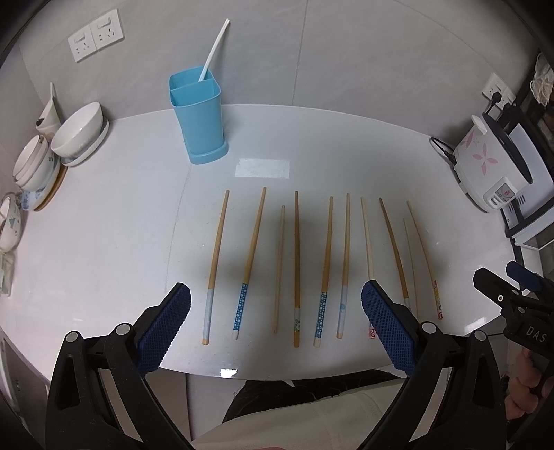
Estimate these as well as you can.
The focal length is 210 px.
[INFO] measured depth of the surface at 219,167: 0.358 meters
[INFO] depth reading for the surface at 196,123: 0.279 meters
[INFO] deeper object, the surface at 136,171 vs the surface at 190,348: the surface at 136,171
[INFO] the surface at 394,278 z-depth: 0.300 meters
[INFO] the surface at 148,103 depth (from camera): 0.394 meters
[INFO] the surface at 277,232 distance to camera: 0.315 meters
